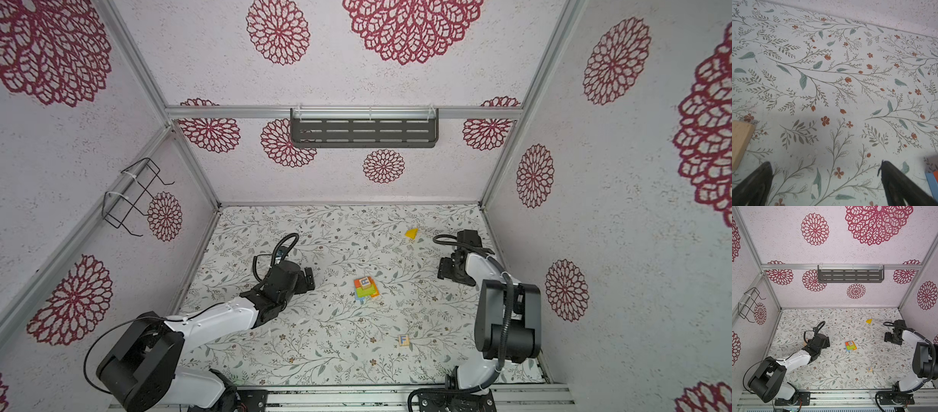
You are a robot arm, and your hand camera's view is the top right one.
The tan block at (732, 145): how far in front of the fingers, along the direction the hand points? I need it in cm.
5.7 cm

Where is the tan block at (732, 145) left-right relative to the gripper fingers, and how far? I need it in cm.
left 12.8 cm

